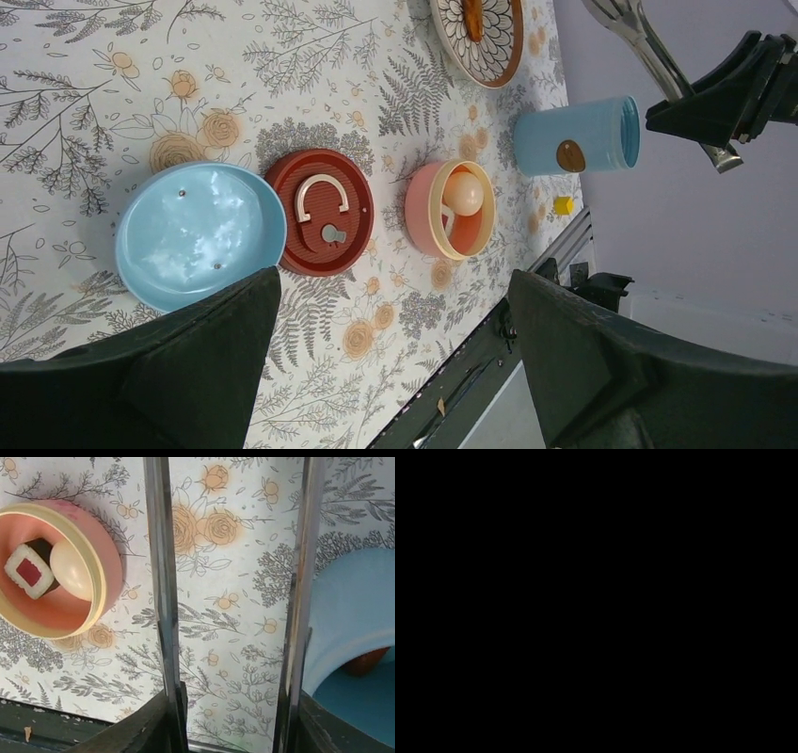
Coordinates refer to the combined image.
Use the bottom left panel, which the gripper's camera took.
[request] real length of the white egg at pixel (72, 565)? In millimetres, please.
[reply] about 51 mm
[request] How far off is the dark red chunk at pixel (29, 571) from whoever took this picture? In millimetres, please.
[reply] about 337 mm
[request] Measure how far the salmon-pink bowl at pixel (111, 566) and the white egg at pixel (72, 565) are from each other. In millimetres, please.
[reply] about 31 mm
